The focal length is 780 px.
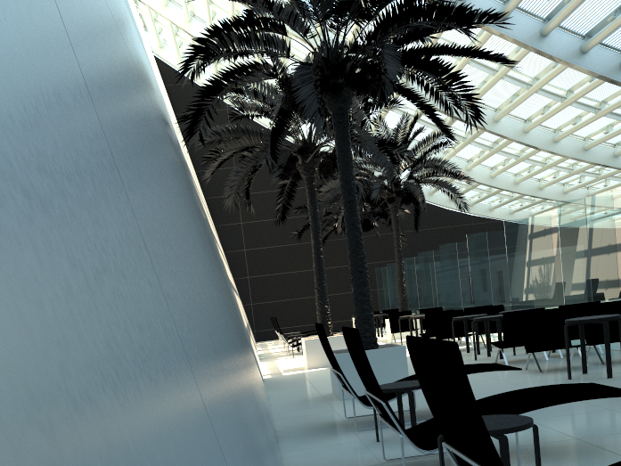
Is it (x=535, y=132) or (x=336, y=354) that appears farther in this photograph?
(x=535, y=132)

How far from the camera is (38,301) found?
0.71 m

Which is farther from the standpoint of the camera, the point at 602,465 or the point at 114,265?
the point at 602,465

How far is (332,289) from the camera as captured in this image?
36.0 meters

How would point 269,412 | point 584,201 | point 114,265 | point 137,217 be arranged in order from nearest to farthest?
point 114,265, point 137,217, point 269,412, point 584,201

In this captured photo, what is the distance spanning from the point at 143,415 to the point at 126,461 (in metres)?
0.20

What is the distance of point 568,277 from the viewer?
13898 millimetres

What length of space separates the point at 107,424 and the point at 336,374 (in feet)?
26.7

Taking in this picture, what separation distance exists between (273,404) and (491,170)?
21231mm

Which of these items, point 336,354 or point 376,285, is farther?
point 376,285

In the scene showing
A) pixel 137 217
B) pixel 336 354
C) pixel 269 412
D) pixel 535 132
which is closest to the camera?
pixel 137 217

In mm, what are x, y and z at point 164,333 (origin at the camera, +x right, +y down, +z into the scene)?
(-296, 201, 1566)

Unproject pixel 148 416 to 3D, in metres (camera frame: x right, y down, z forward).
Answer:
(-0.22, 0.25, 1.03)

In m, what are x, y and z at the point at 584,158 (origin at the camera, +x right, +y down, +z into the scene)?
(8.19, -2.15, 24.28)

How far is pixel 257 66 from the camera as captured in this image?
436 inches

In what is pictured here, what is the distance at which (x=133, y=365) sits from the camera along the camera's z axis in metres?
1.06

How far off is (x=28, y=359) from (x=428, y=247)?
119 ft

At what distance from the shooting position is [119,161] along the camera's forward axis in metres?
2.00

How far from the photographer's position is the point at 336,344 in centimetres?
1670

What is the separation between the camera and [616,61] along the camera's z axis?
18.2 m

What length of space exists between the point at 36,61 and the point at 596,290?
1365 cm

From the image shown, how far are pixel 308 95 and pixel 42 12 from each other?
340 inches

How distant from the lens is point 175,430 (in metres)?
1.21
